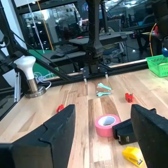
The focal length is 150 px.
1. how far forward along the gripper's axis is the pink tape near (107,125) relative to the finger tips
A. 7.8 inches
B. 4.1 inches
A. 7.8 inches
2. Say the move that gets the fingers lined up with the black stapler near (125,132).
A. right: 2.3 inches / down: 5.8 inches
B. right: 2.3 inches / up: 5.8 inches
C. left: 2.3 inches / up: 5.8 inches
D. left: 2.3 inches / down: 5.8 inches
A. right: 2.3 inches / down: 5.8 inches
3. Could you tell me how far to the left or right the pink tape near (107,125) is from the fingers?
A. left: 1.0 inches
B. right: 1.0 inches
B. right: 1.0 inches
4. How far does the black stapler near (125,132) lie from the point of view of this shot?
A. 6.1 inches
B. 12.4 inches
B. 12.4 inches
